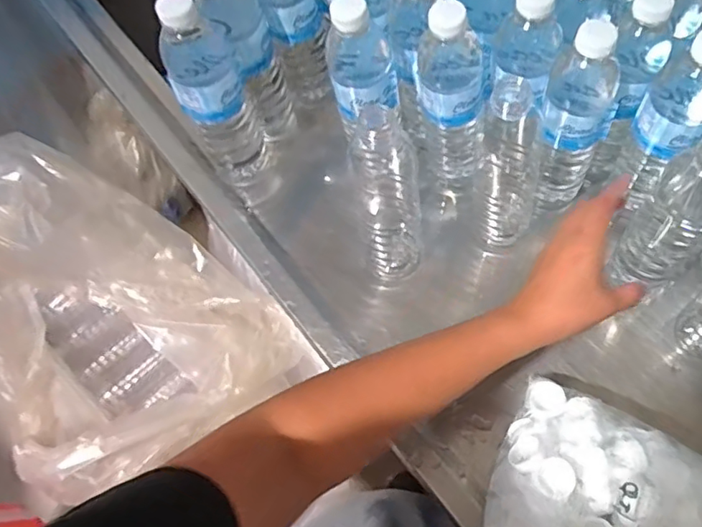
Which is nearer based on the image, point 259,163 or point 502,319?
point 502,319

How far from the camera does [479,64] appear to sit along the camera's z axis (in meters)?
0.51

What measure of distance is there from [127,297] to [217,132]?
0.44m

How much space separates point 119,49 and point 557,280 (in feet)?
2.25

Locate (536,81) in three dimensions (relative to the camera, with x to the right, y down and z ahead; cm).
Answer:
(16.9, -16.2, 49.9)

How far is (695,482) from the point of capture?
39.7 cm

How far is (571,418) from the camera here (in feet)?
1.48

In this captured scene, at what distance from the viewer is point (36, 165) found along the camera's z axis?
911 millimetres

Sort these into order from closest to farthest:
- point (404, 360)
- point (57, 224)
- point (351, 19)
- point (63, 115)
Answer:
point (404, 360)
point (351, 19)
point (57, 224)
point (63, 115)

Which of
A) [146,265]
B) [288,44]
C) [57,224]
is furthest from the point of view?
[146,265]

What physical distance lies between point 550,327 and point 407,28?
1.010 ft

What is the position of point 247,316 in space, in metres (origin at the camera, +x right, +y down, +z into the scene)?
(-0.162, 0.089, 0.921)

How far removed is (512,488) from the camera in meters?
0.42

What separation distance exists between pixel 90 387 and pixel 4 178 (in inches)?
14.37

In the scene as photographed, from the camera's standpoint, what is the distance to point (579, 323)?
41.6cm

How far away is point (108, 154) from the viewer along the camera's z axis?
153.3 cm

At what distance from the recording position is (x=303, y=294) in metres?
0.60

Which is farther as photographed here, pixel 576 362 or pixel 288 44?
pixel 288 44

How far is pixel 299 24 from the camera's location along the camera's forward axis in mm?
613

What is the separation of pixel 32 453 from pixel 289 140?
525 millimetres

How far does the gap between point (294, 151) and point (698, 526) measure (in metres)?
0.58

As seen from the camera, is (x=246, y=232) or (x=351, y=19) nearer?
(x=351, y=19)

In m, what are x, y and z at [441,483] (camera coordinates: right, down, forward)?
(0.083, 0.200, 0.479)
